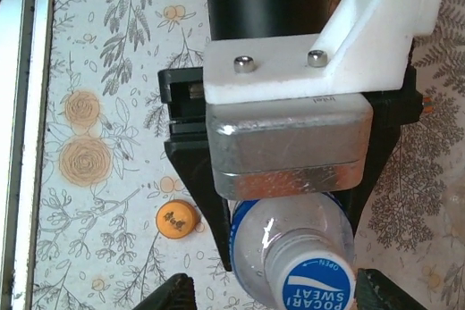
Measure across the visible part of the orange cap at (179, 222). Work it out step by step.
Actual size ~ 2.9 cm
Opposite edges: (162, 206), (189, 232)
Apparent size = sqrt((189 - 162)**2 + (232 - 206)**2) = 37 px
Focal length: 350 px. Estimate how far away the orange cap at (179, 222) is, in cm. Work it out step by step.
Distance from the camera = focal length * actual size / apparent size = 350 * 2.9 / 37 = 27.4 cm
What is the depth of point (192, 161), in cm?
14.5
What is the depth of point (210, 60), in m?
0.098
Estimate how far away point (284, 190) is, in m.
0.092
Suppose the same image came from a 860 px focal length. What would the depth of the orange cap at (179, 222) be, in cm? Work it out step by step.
Distance from the camera = focal length * actual size / apparent size = 860 * 2.9 / 37 = 67.4 cm
